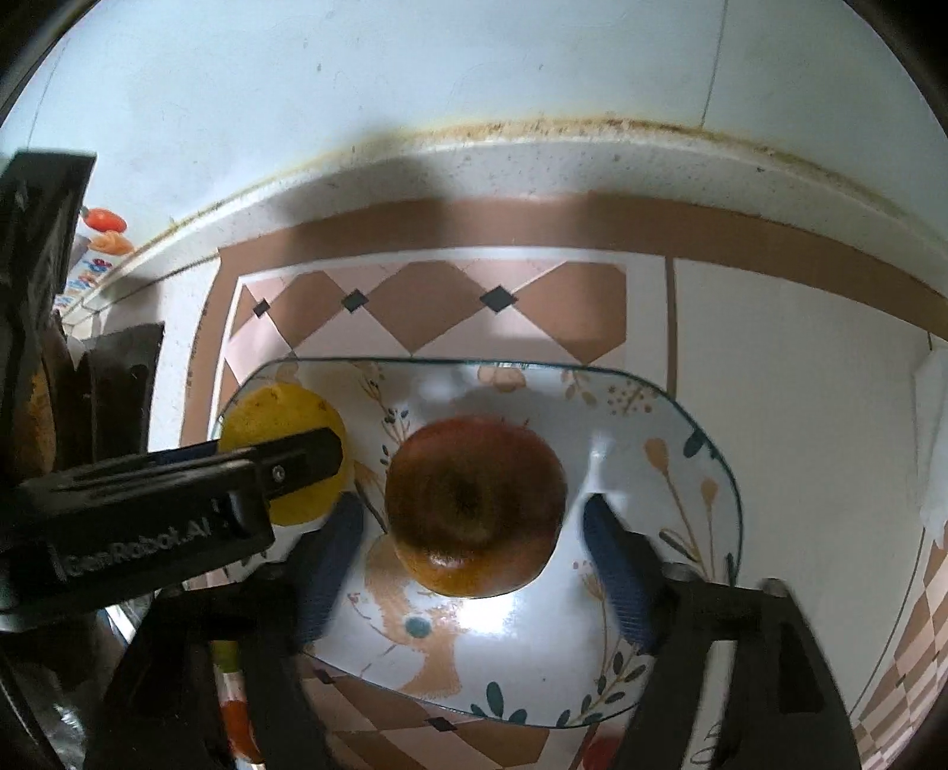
An instruction says 'move ___ from the shiny round red-brown apple to reach the yellow fruit seen at column 278, row 410' in the camera's view. Which word would make it wrong, left or right?
a) right b) left
-> a) right
In an unaltered print of this photo, which half, right or left, should you tell a friend to check for the yellow fruit seen at column 278, row 410?
a) left b) right
-> a) left
